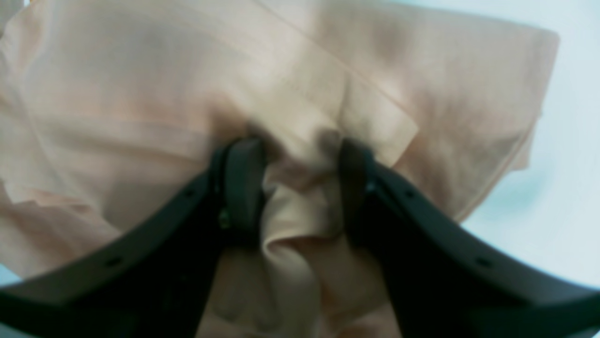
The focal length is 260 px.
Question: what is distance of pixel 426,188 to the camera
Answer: Estimated at 11.2 cm.

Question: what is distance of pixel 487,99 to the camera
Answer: Estimated at 10.8 cm.

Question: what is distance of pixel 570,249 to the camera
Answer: Estimated at 13.7 cm.

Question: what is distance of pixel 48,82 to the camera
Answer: Estimated at 11.3 cm.

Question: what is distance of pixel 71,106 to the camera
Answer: Estimated at 11.3 cm.

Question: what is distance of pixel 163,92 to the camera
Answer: Estimated at 11.3 cm.

